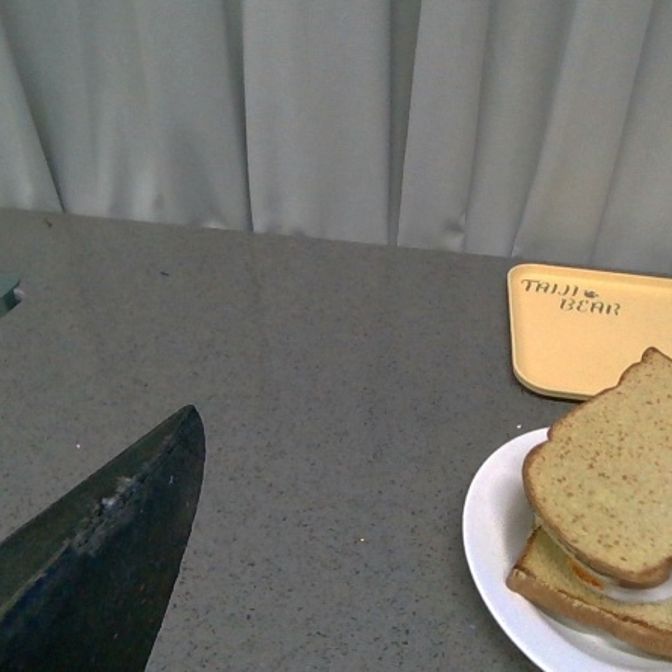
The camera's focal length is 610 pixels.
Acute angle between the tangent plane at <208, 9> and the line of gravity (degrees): 3 degrees
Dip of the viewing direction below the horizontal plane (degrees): 35 degrees
